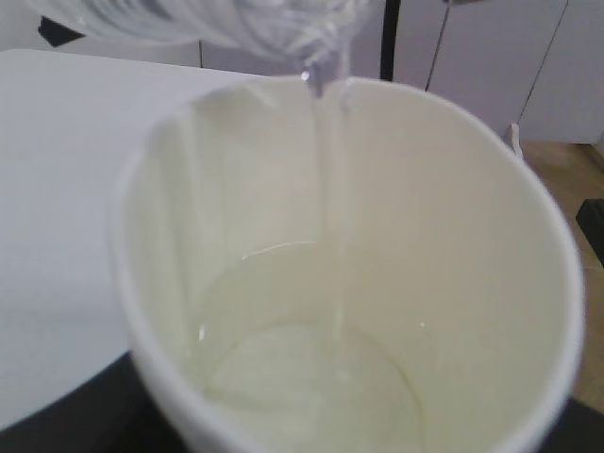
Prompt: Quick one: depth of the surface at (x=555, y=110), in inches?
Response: 73.7 inches

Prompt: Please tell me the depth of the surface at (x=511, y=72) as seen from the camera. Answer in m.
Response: 1.719 metres

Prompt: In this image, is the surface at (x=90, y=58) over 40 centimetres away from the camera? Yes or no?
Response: yes

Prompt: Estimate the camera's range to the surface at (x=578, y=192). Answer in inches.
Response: 72.0 inches

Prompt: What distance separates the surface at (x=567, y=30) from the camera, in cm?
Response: 163.1 centimetres

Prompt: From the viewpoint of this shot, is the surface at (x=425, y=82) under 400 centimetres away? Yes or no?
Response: yes

